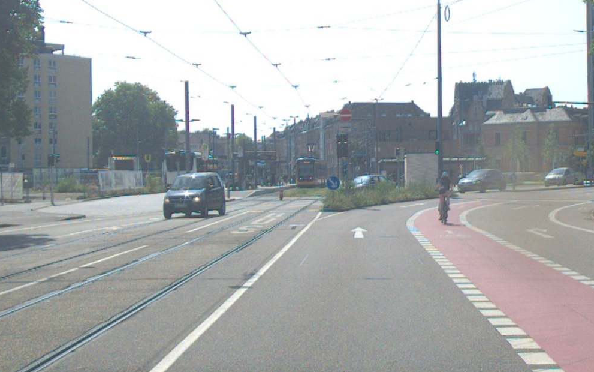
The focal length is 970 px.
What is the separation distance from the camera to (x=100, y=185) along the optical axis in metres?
77.8

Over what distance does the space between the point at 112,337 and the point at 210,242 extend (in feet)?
45.3

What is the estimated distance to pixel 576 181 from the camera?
2996 inches

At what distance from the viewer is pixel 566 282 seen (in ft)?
44.8

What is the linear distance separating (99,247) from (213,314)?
12.2m

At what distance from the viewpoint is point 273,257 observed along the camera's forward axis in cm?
1875

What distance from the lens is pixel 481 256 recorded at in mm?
18326

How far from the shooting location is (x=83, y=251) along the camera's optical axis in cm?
2167

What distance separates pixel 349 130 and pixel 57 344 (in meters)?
36.8

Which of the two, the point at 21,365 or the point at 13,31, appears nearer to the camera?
the point at 21,365

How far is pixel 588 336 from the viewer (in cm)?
883

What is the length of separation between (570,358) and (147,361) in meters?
3.53

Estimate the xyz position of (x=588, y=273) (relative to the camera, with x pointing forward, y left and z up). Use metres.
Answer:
(14.86, -4.57, -1.32)

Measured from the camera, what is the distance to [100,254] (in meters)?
20.5

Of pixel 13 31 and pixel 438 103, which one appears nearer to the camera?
pixel 13 31

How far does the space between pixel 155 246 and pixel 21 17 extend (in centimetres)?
1131

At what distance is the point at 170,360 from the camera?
8353 millimetres

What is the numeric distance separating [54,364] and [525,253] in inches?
488

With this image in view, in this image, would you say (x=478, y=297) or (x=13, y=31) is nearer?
(x=478, y=297)

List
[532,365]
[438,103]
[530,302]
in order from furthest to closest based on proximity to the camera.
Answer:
1. [438,103]
2. [530,302]
3. [532,365]

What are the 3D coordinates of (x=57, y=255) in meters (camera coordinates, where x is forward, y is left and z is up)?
(20.55, 4.84, -1.36)

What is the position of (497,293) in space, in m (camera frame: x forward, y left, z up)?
(12.64, -2.65, -1.35)

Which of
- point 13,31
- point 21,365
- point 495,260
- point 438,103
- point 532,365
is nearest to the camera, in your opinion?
point 532,365
